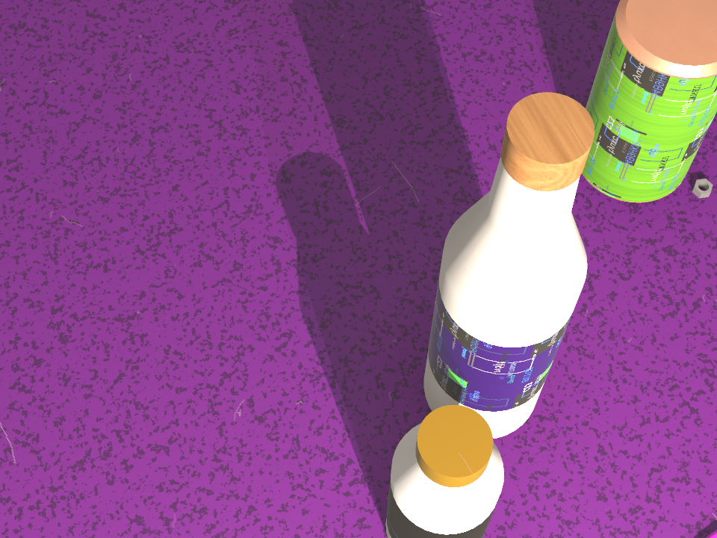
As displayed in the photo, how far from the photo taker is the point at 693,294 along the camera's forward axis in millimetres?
605

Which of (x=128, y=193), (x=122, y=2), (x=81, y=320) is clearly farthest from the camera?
(x=122, y=2)

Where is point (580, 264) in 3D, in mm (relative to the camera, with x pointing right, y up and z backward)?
(90, 2, -444)

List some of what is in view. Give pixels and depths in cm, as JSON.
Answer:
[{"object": "bottle", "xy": [512, 270], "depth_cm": 42.5}]

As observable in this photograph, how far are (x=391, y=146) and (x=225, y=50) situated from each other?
0.125 m

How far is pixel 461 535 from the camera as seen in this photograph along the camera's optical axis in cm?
47.1

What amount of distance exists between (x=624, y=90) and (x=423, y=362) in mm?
174

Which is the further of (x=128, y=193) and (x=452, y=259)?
(x=128, y=193)

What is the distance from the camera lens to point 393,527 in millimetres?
505

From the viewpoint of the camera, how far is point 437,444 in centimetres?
43.3

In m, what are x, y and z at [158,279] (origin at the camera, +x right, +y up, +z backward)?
(-0.110, -0.006, -0.608)

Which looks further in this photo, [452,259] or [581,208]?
[581,208]

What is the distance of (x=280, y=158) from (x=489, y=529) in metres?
0.245

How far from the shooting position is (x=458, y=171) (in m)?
0.643

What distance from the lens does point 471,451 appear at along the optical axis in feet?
1.415

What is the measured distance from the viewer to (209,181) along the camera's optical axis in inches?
25.13

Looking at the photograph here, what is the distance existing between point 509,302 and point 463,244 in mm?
30

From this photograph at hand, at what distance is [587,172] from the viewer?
0.630 metres
